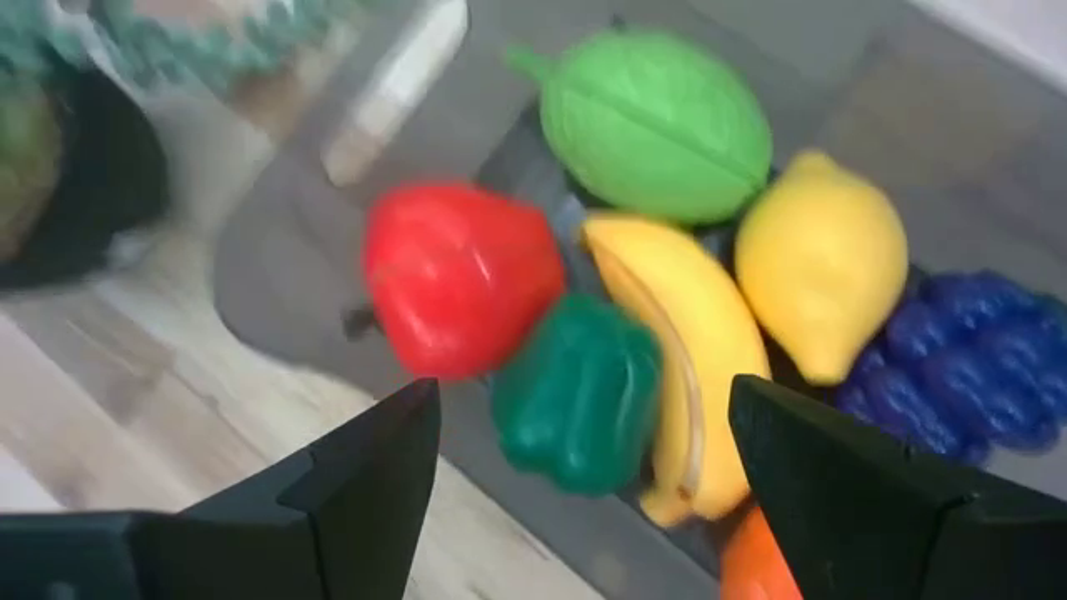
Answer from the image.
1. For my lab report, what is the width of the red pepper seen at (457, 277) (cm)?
Probably around 5.3 centimetres.
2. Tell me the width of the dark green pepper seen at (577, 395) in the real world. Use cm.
Probably around 4.2 centimetres.
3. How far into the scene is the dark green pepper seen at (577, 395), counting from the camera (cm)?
That's 13.8 centimetres.
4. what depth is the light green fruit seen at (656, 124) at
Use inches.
Roughly 5.6 inches from the viewpoint.
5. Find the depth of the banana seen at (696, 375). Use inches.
Estimated at 5.8 inches.
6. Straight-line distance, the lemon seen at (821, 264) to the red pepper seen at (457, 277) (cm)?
I get 9.4 centimetres.
